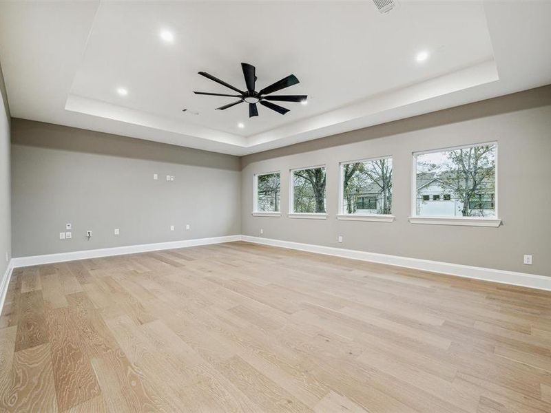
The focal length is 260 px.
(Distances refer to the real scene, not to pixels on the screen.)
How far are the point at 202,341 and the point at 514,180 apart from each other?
4.21 metres

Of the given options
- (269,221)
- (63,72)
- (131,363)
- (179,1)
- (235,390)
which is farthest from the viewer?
(269,221)

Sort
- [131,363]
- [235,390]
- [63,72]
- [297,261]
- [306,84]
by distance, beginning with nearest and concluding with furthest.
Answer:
[235,390], [131,363], [63,72], [306,84], [297,261]

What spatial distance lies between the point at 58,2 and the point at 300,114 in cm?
370

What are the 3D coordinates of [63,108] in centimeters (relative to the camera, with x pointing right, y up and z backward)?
(-327, 152, -419)

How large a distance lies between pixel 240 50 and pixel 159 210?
14.6 ft

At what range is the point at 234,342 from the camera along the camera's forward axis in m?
1.99

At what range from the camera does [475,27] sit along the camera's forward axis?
2.47 m

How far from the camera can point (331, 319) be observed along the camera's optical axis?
2.35 meters

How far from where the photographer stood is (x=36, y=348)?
196cm

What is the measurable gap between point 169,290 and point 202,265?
132 cm

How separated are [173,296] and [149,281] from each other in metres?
0.83

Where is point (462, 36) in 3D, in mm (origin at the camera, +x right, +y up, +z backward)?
(1956, 1777, -2610)

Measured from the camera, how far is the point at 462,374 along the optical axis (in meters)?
1.54

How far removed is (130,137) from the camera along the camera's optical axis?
584 centimetres

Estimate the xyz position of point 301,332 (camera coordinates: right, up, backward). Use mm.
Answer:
(218, -1033, -2111)

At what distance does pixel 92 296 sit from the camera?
10.1 ft

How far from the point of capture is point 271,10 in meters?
2.36

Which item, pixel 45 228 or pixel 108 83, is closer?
pixel 108 83

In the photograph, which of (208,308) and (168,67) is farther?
(168,67)

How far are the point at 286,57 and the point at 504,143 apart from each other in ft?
10.4

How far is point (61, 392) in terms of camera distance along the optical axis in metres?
1.49

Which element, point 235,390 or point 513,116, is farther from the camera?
point 513,116
